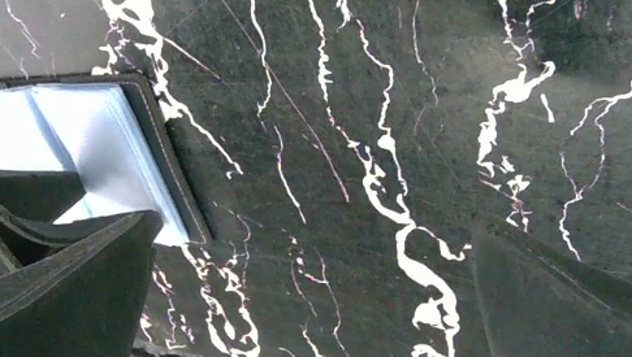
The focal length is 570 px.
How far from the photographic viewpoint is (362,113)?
0.228m

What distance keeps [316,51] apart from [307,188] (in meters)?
0.070

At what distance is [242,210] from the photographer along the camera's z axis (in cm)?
29.1

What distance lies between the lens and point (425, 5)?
7.53 inches

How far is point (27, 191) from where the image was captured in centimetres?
28.5

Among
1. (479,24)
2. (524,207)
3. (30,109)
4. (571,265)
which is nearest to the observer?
(571,265)

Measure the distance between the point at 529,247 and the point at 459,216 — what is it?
123 millimetres

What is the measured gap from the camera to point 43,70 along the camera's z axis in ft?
0.964

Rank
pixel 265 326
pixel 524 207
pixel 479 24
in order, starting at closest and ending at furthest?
pixel 479 24 → pixel 524 207 → pixel 265 326

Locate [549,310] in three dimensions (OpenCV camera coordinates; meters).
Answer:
(0.041, 0.023, 0.099)

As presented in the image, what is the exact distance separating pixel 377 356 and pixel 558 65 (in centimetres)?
19.2

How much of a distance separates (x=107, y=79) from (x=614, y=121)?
22.3 centimetres

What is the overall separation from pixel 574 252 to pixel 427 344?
98 mm

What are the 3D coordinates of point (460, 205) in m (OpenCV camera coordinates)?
(0.060, 0.011, 0.233)

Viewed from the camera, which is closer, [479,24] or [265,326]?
[479,24]

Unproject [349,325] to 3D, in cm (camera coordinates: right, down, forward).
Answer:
(1.8, 7.9, 30.8)

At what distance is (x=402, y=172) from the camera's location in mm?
236

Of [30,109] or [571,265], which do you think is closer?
[571,265]

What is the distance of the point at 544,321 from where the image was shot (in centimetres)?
10.2

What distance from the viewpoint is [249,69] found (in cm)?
23.8

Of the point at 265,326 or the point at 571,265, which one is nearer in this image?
the point at 571,265

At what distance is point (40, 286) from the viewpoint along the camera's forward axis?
0.093 m

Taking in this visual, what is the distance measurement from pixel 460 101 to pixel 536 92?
0.027 metres
